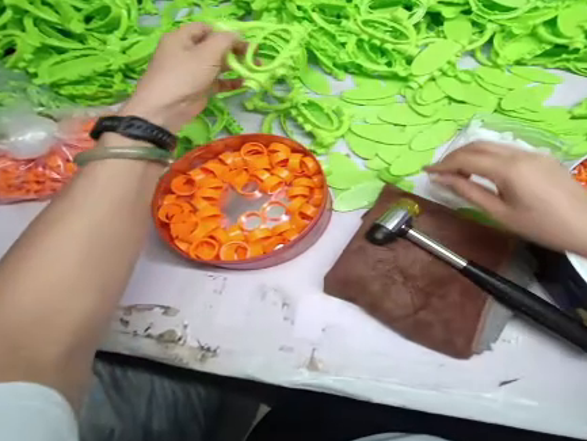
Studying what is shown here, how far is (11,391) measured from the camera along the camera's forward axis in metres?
0.23

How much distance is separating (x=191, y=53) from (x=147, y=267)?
0.908 feet

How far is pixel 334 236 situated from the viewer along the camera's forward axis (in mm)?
447

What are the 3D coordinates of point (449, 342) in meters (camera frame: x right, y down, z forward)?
(0.128, 0.126, 0.366)

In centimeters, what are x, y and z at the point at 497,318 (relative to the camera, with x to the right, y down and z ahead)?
(17.1, 10.5, 36.8)

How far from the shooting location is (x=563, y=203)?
0.25 meters

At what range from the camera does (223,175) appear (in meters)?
0.46

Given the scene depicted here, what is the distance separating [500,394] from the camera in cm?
37.6

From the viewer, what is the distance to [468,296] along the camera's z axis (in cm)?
37.0

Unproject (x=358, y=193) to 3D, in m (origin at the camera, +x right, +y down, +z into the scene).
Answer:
(0.070, -0.039, 0.441)

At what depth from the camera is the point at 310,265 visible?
0.44 meters

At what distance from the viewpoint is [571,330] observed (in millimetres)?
349

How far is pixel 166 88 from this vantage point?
0.30 metres
